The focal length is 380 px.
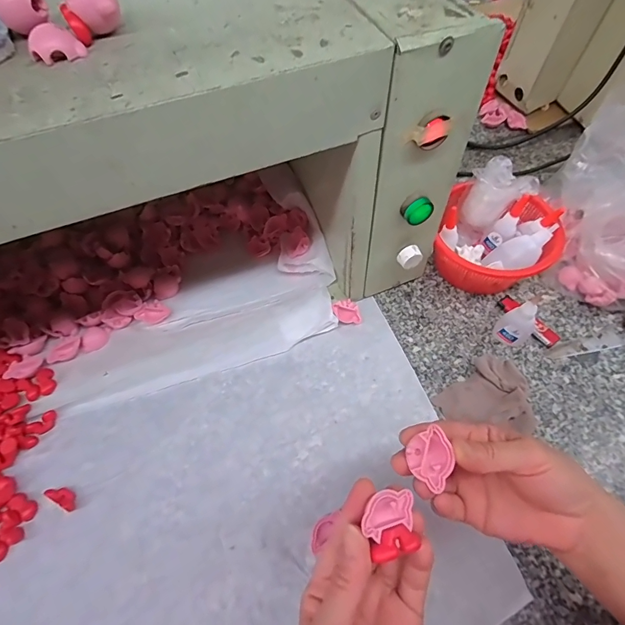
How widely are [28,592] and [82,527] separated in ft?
0.182

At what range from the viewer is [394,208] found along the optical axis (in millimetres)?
367

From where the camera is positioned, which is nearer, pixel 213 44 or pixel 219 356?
pixel 213 44

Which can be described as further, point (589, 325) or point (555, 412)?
point (589, 325)

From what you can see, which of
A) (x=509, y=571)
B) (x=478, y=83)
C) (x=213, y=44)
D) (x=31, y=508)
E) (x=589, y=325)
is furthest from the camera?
(x=589, y=325)

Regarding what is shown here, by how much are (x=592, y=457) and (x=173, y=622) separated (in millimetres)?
410

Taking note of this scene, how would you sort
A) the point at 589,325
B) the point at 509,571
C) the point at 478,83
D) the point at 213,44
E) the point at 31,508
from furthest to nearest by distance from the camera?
the point at 589,325, the point at 31,508, the point at 509,571, the point at 478,83, the point at 213,44

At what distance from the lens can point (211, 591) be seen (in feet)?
1.076

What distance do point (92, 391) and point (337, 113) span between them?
376 mm

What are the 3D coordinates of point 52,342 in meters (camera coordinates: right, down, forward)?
(-0.293, 0.034, 0.434)

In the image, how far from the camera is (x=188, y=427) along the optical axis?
0.405 metres

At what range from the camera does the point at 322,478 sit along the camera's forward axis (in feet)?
1.228

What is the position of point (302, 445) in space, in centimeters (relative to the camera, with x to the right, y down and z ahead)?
(-1.1, 13.5, 39.1)

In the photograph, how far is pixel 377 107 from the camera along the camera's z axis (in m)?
0.271

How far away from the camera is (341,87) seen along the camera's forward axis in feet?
0.815

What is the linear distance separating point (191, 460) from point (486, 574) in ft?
0.939

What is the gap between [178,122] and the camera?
0.226 metres

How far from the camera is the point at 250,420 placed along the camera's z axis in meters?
0.404

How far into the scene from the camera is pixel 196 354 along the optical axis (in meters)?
0.441

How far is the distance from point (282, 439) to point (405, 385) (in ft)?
0.474

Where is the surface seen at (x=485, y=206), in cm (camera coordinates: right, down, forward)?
(20.8, -12.8, 46.4)

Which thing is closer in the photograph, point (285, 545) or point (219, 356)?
point (285, 545)

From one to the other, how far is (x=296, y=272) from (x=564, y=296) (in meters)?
0.331
